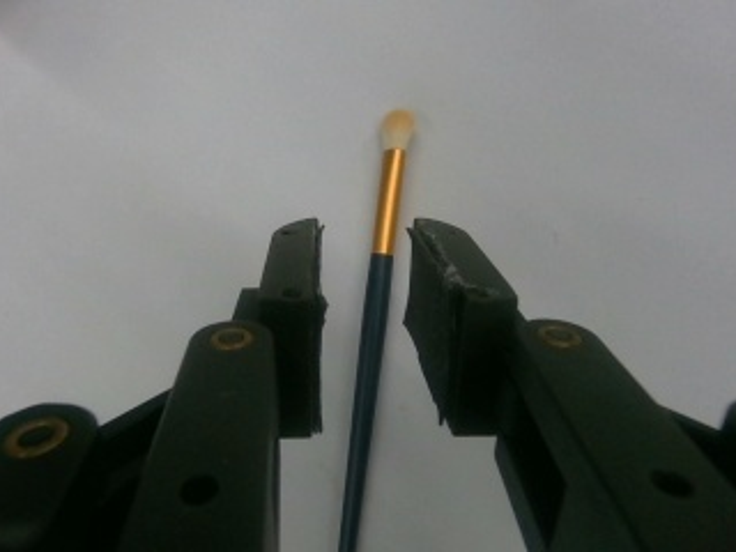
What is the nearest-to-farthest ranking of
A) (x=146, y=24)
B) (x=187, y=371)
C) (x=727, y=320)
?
(x=187, y=371) → (x=727, y=320) → (x=146, y=24)

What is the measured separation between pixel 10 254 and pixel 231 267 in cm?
8.6

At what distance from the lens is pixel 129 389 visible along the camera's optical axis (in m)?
0.169

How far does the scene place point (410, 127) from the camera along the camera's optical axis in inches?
6.51

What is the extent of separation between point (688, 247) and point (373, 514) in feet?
0.426

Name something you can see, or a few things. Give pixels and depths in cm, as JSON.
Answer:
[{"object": "brush", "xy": [373, 320], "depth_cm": 16.2}]

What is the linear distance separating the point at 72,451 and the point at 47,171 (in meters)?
0.162

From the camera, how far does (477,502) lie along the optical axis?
160 millimetres

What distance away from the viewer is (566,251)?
0.538ft

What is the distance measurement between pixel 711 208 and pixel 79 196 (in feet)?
0.698

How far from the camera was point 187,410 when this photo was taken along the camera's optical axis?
0.059 m

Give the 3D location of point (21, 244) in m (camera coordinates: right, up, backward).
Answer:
(-0.129, 0.012, -0.176)

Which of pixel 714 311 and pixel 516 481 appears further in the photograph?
pixel 714 311

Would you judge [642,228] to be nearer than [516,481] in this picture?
No

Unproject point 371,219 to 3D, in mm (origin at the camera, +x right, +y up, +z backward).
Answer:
(1, 19, -169)

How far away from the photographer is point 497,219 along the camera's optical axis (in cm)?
16.6

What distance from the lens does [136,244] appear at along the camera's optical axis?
6.82 inches

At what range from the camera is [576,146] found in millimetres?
166
